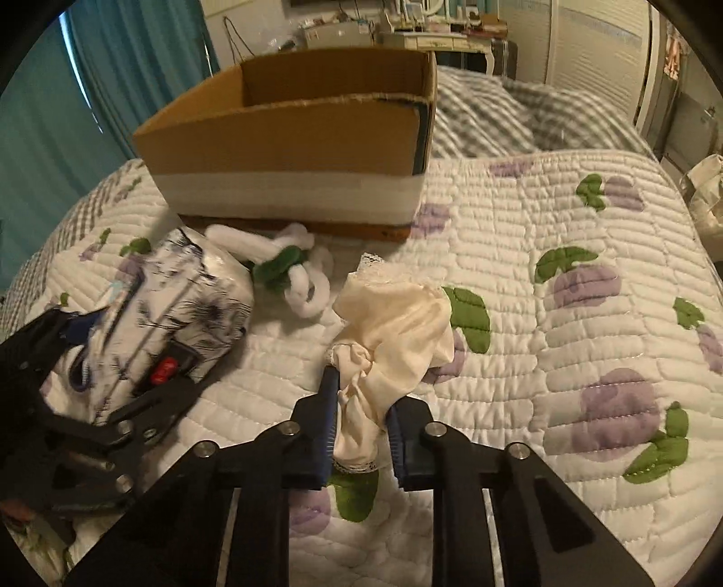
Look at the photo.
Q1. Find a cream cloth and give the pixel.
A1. (393, 334)

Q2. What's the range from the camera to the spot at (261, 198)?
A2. 174 millimeters

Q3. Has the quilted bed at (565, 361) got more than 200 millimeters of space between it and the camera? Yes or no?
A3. no

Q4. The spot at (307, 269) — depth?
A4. 158 millimeters

